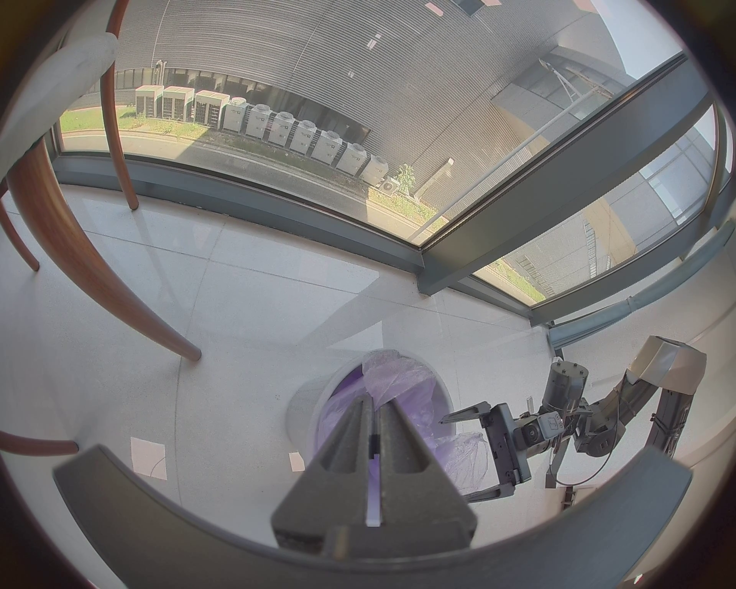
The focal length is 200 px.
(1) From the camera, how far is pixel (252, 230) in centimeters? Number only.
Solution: 44.0
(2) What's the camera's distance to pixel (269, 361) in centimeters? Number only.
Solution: 36.2
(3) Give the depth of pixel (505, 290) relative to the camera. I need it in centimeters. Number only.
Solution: 108.2
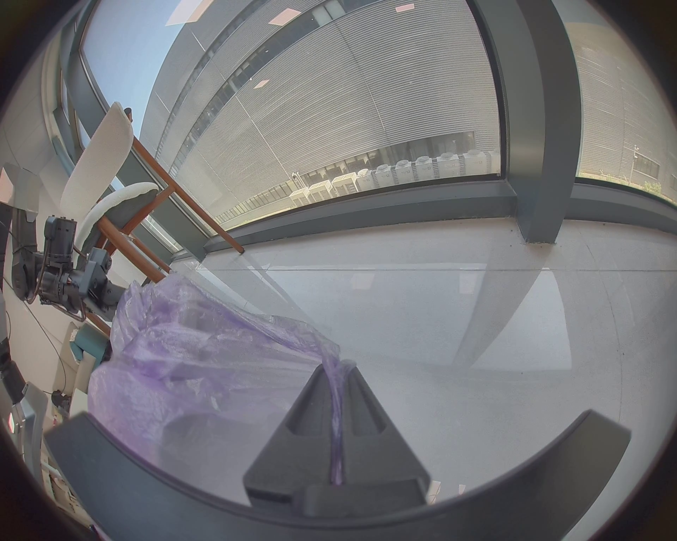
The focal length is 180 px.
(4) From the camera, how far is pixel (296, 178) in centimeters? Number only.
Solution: 51.8
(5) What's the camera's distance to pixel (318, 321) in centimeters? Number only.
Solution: 33.6
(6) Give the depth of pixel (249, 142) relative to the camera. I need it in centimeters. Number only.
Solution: 45.2
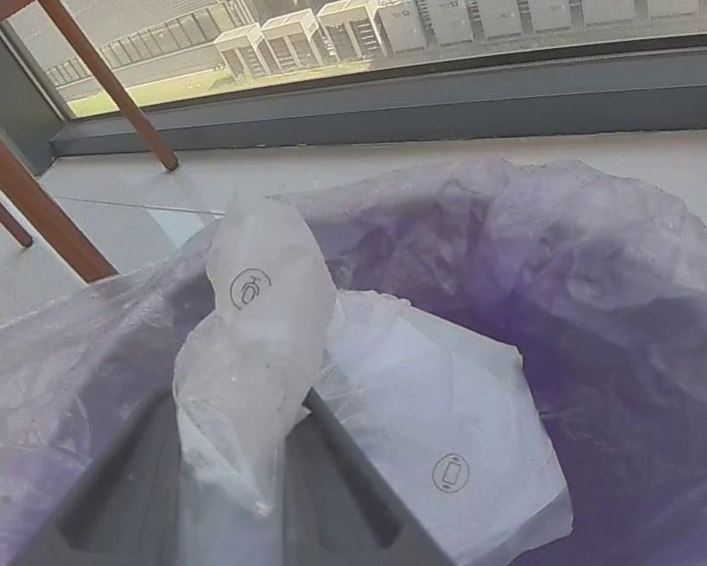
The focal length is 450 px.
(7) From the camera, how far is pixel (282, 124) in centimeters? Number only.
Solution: 56.8
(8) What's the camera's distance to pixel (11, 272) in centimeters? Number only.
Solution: 65.8
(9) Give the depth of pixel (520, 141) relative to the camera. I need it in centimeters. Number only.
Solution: 46.2
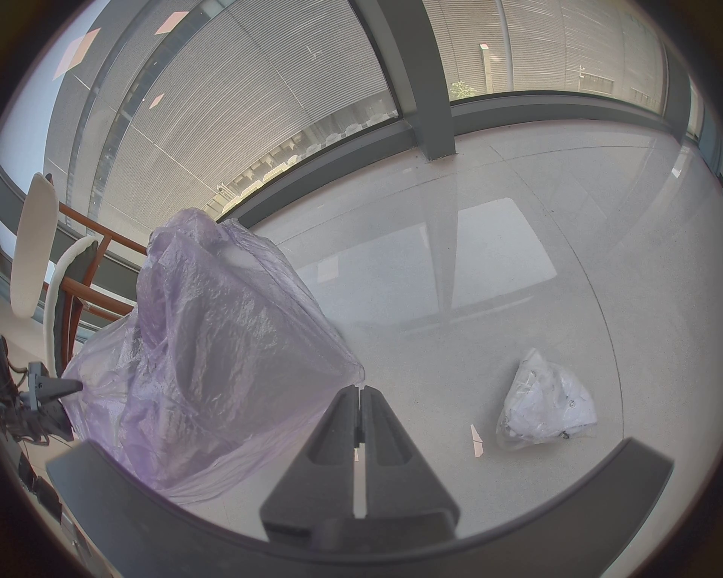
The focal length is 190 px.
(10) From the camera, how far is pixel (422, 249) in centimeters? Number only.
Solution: 30.0
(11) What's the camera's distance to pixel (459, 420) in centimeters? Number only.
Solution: 19.8
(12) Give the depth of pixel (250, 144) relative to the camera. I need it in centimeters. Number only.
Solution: 40.7
